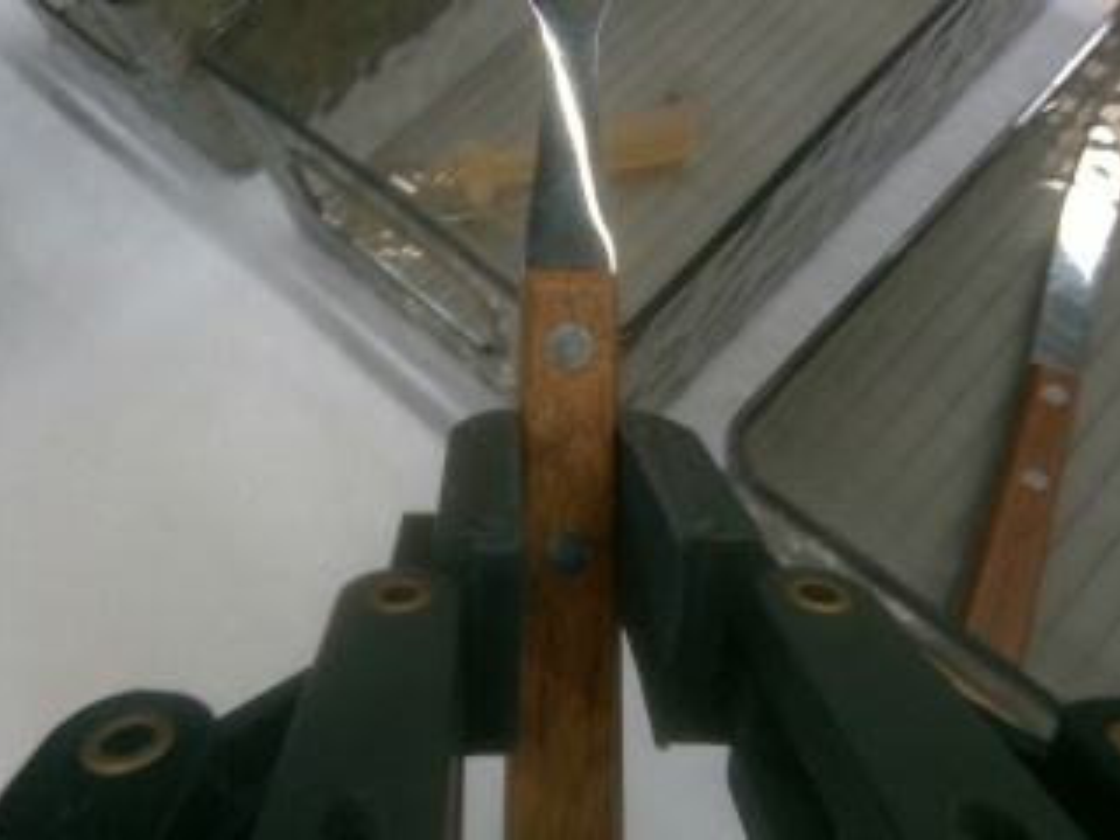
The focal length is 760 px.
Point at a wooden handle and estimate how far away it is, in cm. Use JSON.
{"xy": [999, 617], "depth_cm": 18.8}
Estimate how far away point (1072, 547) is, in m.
0.200
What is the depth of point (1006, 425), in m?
0.216
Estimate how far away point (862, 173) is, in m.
0.229
